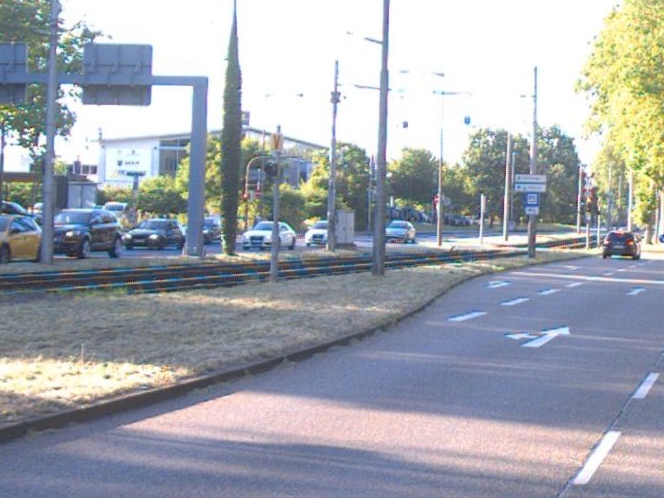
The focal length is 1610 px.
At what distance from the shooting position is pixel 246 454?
427 inches

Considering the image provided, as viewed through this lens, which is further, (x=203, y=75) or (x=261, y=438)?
(x=203, y=75)

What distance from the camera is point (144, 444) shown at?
11.2 m

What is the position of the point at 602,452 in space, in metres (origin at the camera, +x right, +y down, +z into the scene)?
(1.94, 1.40, 11.50)

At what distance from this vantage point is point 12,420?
11.3 meters

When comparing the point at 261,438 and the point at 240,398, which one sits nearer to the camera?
the point at 261,438

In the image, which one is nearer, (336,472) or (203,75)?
(336,472)

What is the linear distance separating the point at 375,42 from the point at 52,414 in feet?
95.5

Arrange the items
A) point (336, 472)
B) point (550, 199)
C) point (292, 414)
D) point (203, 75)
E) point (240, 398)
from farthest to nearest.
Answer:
point (550, 199), point (203, 75), point (240, 398), point (292, 414), point (336, 472)

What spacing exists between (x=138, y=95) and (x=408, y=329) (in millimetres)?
32640

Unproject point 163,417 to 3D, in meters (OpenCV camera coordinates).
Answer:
(-1.28, 1.23, 12.66)

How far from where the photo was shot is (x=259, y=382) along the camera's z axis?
15.7 m

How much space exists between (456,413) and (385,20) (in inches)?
1108

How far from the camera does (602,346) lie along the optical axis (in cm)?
2244

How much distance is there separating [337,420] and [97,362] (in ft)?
12.2

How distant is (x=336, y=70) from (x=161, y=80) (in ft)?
61.7

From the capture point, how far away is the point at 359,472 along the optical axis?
10151mm

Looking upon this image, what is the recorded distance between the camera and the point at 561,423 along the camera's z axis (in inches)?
516

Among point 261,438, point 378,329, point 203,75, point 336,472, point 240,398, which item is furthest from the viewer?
point 203,75

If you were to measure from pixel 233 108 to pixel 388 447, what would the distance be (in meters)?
46.8

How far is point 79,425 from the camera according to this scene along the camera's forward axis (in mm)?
11981

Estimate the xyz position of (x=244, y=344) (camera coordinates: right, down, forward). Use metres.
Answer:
(-0.96, 1.01, 18.18)

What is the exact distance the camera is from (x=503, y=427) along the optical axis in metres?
12.8
